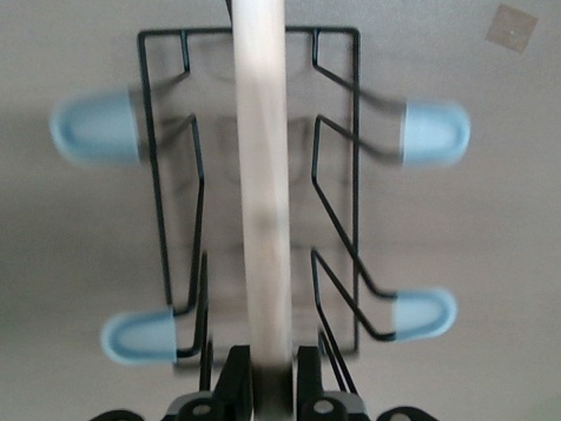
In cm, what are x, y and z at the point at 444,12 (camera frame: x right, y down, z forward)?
(10.4, -12.5, 27.9)

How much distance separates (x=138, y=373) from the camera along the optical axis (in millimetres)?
359

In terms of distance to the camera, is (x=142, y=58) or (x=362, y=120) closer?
(x=142, y=58)

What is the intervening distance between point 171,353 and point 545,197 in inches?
11.98

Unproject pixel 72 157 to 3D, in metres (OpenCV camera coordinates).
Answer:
(-0.133, -0.034, 0.298)

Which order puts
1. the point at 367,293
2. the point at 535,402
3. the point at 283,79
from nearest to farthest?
the point at 283,79 < the point at 367,293 < the point at 535,402

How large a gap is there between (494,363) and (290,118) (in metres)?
0.272

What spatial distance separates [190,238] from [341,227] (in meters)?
0.106

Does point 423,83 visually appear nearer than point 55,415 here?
Yes

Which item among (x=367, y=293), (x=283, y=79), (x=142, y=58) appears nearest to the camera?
(x=283, y=79)

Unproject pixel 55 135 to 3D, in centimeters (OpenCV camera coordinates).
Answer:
(-14.1, -4.8, 29.3)

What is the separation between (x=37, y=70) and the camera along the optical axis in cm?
27.8

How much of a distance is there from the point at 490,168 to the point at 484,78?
64mm

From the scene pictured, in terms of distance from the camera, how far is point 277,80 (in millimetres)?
121

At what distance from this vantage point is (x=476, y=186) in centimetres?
32.2

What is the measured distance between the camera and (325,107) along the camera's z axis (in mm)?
295

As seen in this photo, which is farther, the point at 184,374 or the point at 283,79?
the point at 184,374

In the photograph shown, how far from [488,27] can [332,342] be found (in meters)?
0.249

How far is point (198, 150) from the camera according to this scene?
11.68 inches

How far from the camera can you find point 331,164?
30.9cm

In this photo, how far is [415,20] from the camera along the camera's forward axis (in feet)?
0.916

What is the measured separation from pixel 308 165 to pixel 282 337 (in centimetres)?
18.1

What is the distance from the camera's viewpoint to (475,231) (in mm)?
335
